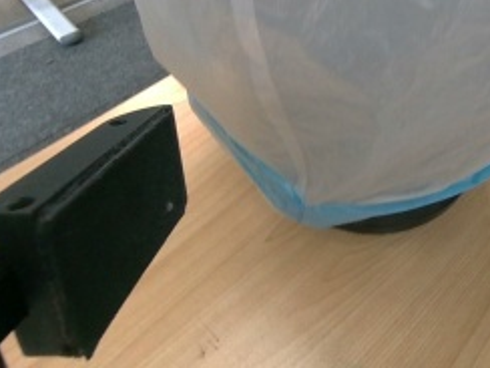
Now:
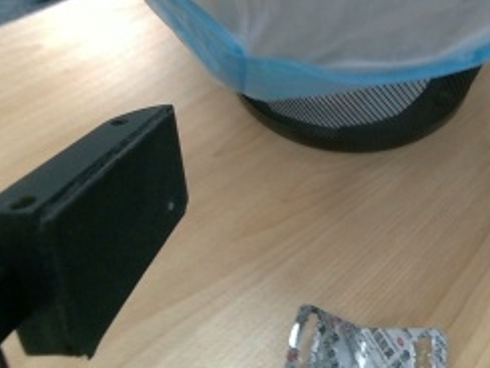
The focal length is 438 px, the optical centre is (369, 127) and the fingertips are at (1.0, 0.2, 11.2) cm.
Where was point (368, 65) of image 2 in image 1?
[393, 199]
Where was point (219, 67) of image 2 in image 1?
[282, 207]
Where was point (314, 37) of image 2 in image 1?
[355, 191]
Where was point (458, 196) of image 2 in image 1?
[466, 269]
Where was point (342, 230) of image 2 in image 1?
[372, 304]
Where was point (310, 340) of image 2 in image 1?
out of view
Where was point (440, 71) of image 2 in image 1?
[447, 194]
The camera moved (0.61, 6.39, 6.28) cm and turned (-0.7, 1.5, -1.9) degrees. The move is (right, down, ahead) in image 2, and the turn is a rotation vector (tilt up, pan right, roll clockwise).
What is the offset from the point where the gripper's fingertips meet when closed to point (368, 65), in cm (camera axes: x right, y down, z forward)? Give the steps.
Same point in image 1: (393, 199)
Lens distortion: small
Without the rotation = (393, 199) rotated by (0.7, -1.5, 1.9) degrees = (379, 194)
Shift in y = 194 − 65 = 129 px
Pixels from centre = 194 − 127 = 67 px
Depth = (focal length × move down − pixels from centre × move ahead) / shift = (438 × 6.39 − 67 × 6.28) / 129 = (2798.82 − 420.76) / 129 = 2378.06 / 129 = 18.4 cm
Right of the camera = (x − centre x) × depth / focal length = (368 − 369) × 18.4 / 438 = 0.0 cm
Down from the camera = (y − centre y) × depth / focal length = (65 − 127) × 18.4 / 438 = -2.6 cm
From the fingertips = (right, down, depth) − fingertips = (0.0, -2.6, 18.4) − (1.0, 0.2, 11.2) = (-1.0, -2.8, 7.2) cm
Between the fingers? no
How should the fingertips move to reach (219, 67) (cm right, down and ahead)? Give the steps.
Same point in image 1: (282, 207)
Lens distortion: small
Without the rotation = (282, 207) rotated by (0.7, -1.5, 1.9) degrees = (268, 199)
Shift in y = 199 − 67 = 132 px
Pixels from centre = 199 − 127 = 72 px
Depth = (focal length × move down − pixels from centre × move ahead) / shift = (438 × 6.39 − 72 × 6.28) / 132 = (2798.82 − 452.16) / 132 = 2346.66 / 132 = 17.8 cm
Right of the camera = (x − centre x) × depth / focal length = (219 − 369) × 17.8 / 438 = -6.1 cm
Down from the camera = (y − centre y) × depth / focal length = (67 − 127) × 17.8 / 438 = -2.4 cm
From the fingertips = (right, down, depth) − fingertips = (-6.1, -2.4, 17.8) − (1.0, 0.2, 11.2) = (-7.1, -2.6, 6.6) cm
Between the fingers? no
